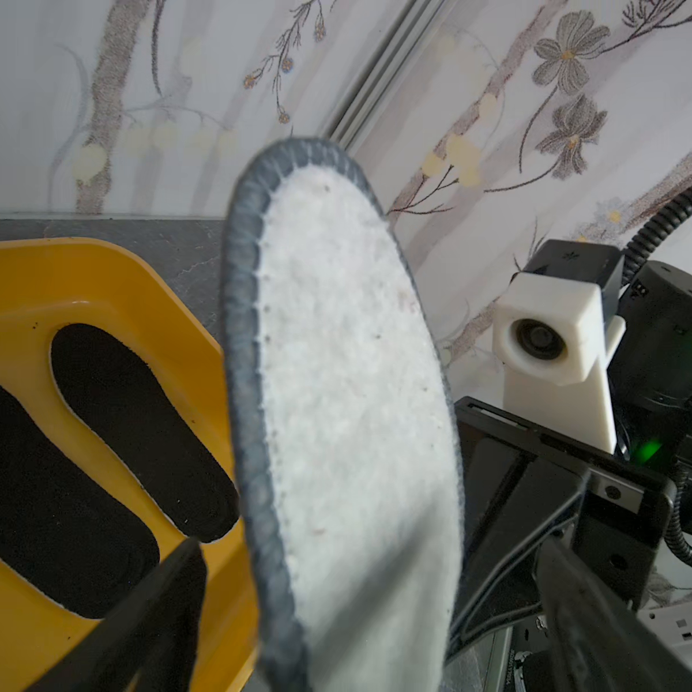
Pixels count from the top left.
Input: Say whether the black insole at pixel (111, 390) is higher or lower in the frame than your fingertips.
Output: higher
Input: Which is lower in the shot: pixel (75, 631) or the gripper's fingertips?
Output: pixel (75, 631)
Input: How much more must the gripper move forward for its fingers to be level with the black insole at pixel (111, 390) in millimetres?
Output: 232 millimetres
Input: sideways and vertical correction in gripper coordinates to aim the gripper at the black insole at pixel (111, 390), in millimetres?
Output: left by 241 millimetres, down by 108 millimetres
